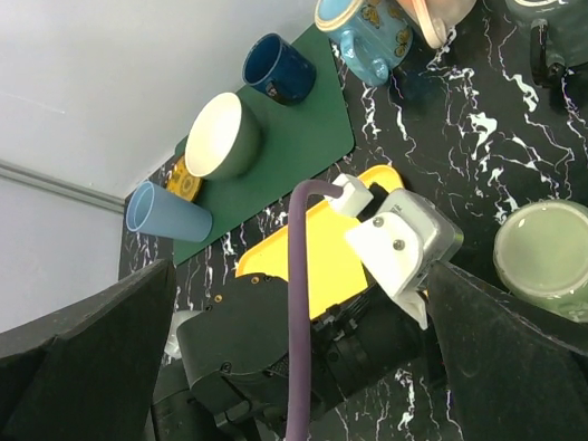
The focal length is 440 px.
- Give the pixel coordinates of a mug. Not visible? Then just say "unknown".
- (565, 259)
